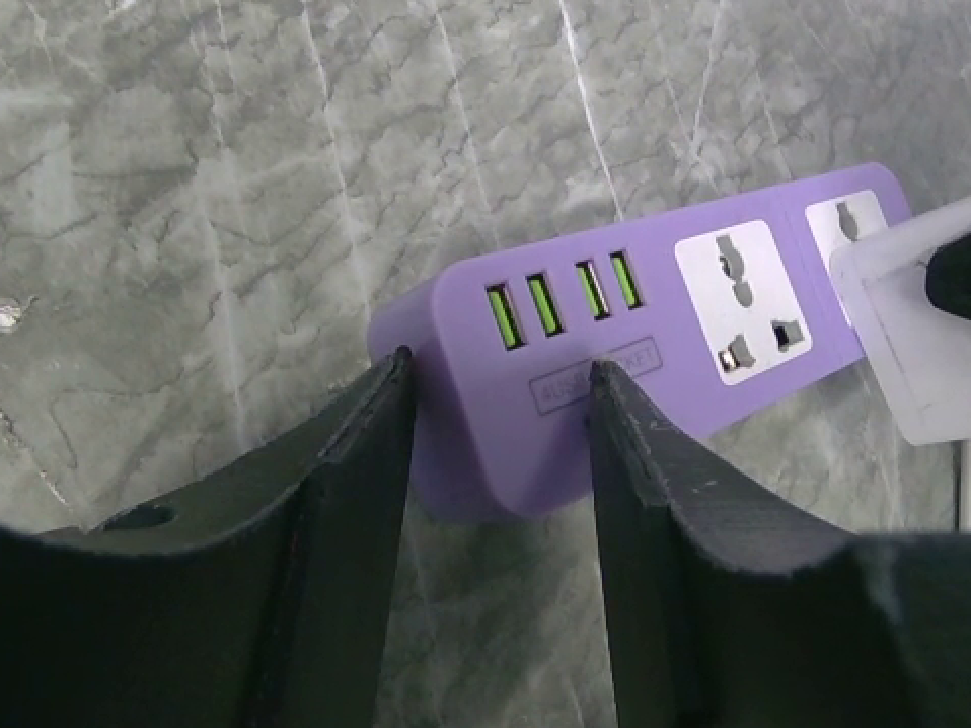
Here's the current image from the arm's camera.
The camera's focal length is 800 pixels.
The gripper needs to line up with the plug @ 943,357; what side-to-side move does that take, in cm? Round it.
10 cm right
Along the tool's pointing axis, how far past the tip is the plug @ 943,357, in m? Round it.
about 0.02 m
